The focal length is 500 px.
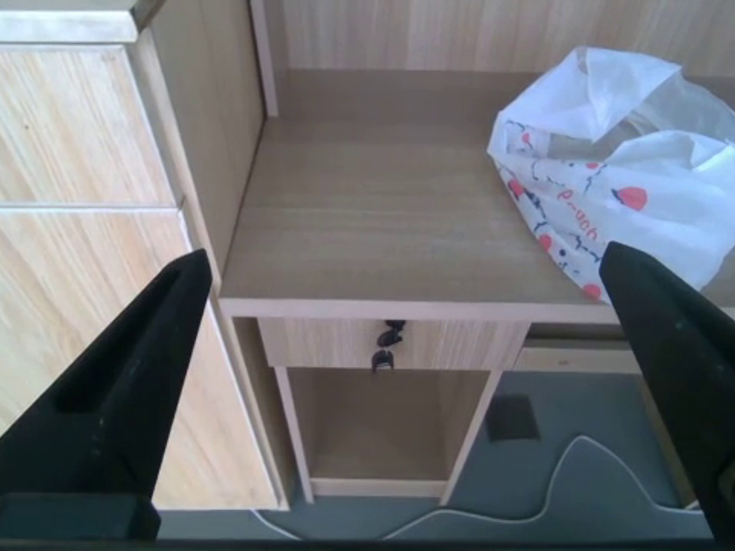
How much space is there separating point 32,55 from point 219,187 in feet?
0.632

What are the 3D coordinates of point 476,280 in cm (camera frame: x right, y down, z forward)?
(11.0, 0.7, 51.1)

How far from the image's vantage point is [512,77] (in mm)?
776

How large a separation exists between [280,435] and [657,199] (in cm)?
65.6

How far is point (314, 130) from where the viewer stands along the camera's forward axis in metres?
0.675

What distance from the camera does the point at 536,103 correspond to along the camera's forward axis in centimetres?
61.1

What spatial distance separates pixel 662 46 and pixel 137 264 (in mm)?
775

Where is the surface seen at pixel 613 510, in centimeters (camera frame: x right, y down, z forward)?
(51.1, 49.0, 104.8)

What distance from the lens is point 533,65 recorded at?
2.540 feet

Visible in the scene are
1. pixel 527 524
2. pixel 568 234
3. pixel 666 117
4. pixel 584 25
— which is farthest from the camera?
pixel 527 524

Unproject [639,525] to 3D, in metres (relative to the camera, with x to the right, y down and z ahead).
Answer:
(0.556, 0.514, 1.031)

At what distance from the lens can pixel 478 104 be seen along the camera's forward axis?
725mm

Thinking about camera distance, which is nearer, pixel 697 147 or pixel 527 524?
pixel 697 147

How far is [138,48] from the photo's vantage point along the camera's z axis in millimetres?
323

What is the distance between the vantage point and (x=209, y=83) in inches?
17.71

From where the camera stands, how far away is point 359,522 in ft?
3.328

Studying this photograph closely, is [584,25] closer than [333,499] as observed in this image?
Yes

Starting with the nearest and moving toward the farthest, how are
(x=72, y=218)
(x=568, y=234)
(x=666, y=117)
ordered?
(x=72, y=218) < (x=568, y=234) < (x=666, y=117)

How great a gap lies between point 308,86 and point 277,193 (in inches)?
9.54

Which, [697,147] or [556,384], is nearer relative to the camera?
[697,147]

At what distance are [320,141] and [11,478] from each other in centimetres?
62.5

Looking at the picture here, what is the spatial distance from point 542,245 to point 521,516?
0.746m

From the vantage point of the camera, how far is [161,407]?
9.9 centimetres
